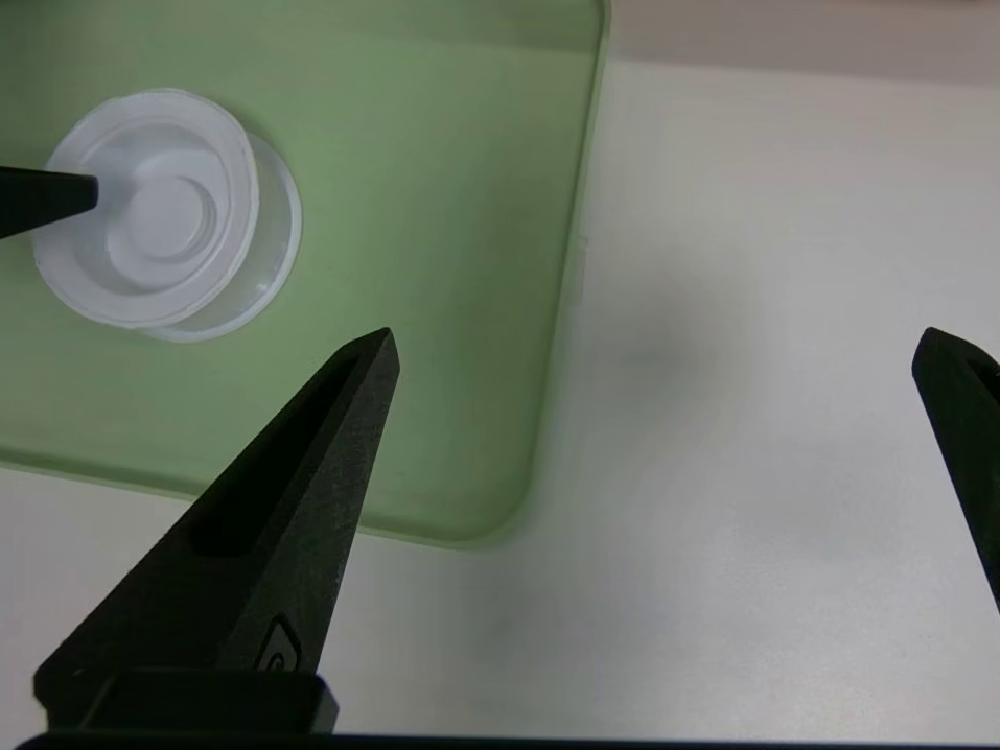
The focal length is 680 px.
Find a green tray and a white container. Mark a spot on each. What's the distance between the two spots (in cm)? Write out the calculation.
Green tray: pixel (415, 97), depth ~ 31.8 cm
White container: pixel (168, 264), depth ~ 29.4 cm
Offset across the image ~ 13.1 cm
Depth offset = 31.8 - 29.4 = 2.4 cm
Straight-line distance = sqrt(offset across the image**2 + depth offset**2) = sqrt(13.1**2 + 2.4**2) = 13.3 cm
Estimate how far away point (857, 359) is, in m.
0.28
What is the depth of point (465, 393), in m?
0.30
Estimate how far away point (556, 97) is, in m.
0.31
